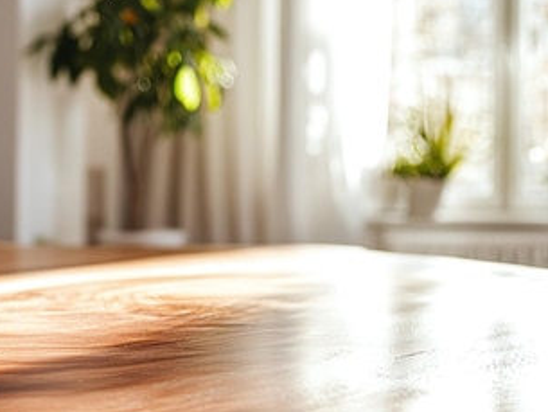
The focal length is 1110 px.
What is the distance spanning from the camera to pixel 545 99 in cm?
459

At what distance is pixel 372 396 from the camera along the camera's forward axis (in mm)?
473

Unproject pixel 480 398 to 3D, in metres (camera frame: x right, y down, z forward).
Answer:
(0.09, 0.08, 0.47)

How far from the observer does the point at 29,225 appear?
13.6ft

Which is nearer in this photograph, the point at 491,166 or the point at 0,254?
the point at 0,254

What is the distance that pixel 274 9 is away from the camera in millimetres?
4579

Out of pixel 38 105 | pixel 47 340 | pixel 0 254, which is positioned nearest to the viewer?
pixel 47 340

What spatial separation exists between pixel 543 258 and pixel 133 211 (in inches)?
64.5

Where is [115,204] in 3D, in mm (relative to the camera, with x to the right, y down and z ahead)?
(-690, -7, 4863)

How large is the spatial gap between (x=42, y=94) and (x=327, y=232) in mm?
1214

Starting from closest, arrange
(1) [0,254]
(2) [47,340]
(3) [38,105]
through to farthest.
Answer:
(2) [47,340] < (1) [0,254] < (3) [38,105]

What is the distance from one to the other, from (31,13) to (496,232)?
1.94 meters

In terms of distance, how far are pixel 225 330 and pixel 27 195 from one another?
3520mm

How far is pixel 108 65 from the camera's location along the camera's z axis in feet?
13.1

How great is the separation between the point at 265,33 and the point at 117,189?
0.96 m

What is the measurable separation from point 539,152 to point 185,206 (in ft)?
4.88

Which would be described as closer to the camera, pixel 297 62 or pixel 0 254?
pixel 0 254

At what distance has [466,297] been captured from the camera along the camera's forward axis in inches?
38.2

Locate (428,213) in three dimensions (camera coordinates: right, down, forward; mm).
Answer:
(598, 28, 4305)

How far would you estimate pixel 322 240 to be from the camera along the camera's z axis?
14.3 feet

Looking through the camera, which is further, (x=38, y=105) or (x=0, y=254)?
(x=38, y=105)

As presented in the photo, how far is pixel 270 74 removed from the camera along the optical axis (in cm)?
458

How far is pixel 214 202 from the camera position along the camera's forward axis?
460 cm
